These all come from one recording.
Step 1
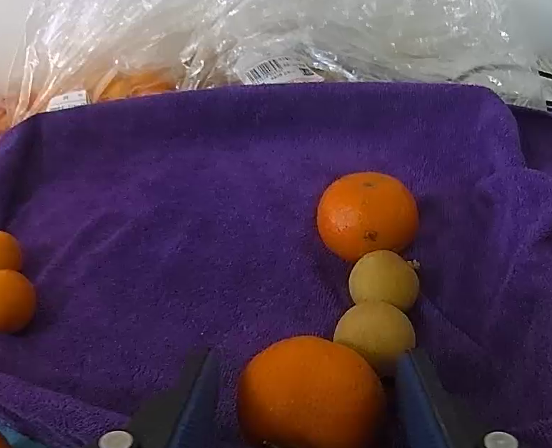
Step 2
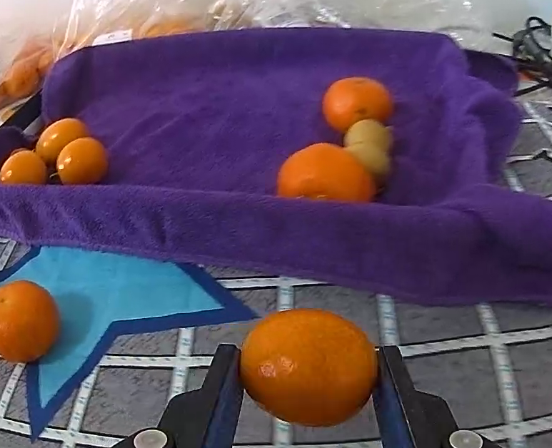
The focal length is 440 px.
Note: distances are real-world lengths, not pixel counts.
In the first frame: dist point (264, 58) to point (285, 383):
22.7 cm.
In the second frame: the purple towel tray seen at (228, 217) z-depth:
18.6 cm.
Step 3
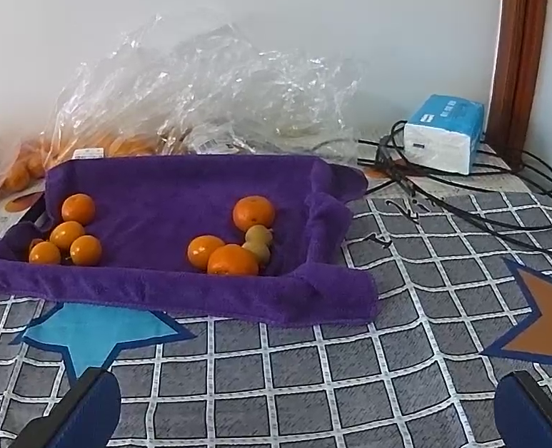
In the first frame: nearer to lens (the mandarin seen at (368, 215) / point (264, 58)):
The mandarin seen at (368, 215).
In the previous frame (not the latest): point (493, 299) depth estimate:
16.8 cm.
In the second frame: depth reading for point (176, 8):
40.1 cm.
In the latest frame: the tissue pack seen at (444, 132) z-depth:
50.9 cm.
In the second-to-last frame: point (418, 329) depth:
16.7 cm.
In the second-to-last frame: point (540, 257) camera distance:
15.4 cm.
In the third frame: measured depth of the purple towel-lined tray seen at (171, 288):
35.3 cm.
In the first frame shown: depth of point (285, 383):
10.8 cm.
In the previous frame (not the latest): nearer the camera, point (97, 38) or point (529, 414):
Point (529, 414).
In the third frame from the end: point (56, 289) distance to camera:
20.2 cm.
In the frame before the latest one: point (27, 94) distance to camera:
42.3 cm.
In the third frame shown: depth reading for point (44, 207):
47.5 cm.
